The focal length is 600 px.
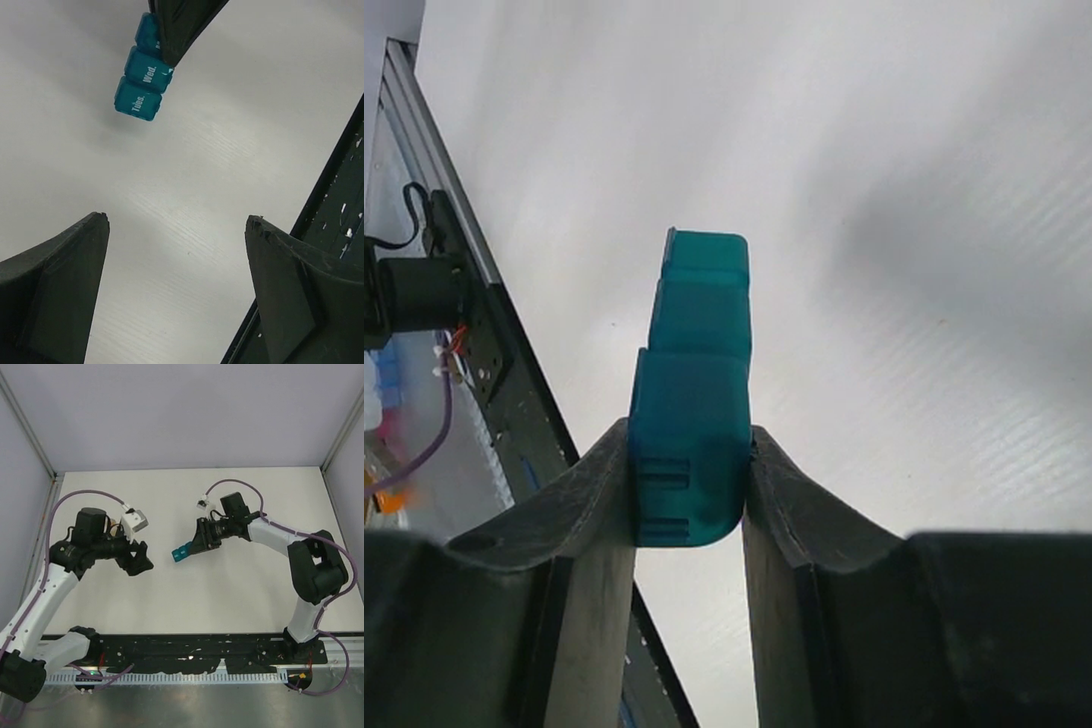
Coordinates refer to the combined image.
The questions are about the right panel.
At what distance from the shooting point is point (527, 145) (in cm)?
40.1

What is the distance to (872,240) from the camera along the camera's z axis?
21.6 cm

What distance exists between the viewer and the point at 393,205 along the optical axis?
0.65m

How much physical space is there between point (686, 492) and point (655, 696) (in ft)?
1.01

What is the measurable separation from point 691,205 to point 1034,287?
16.1 centimetres

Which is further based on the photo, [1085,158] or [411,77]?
[411,77]

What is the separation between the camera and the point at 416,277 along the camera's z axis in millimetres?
458

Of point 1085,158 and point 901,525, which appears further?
point 901,525

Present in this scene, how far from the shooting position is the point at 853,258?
22.3 centimetres

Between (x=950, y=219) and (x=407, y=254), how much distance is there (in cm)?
60.7

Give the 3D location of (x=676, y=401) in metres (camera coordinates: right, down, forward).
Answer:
(-0.010, 0.007, 0.117)

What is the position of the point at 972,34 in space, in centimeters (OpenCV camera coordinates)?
(7.4, -10.0, 18.2)

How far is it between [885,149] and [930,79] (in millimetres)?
25

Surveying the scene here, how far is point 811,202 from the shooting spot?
23.4 centimetres

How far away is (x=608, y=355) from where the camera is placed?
356 millimetres

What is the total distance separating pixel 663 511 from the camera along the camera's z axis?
0.12 metres

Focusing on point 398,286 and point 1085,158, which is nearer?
point 1085,158
